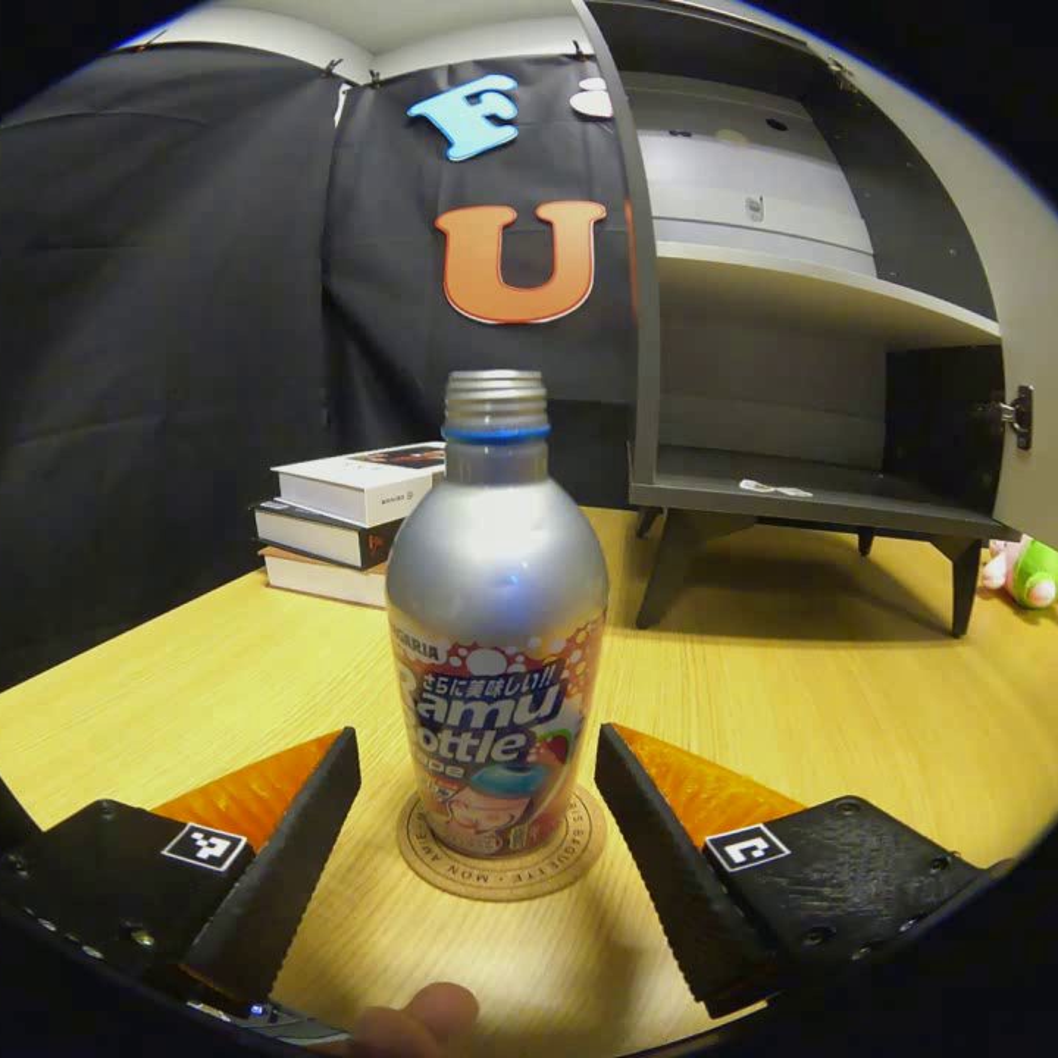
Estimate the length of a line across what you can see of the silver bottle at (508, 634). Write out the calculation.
Actual span ~ 5.9 cm
Endpoints: (390, 634), (603, 634)
Apparent span = 603 - 390 = 213 px
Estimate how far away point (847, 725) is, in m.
0.225
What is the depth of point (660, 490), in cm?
31.4
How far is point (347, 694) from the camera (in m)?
0.288
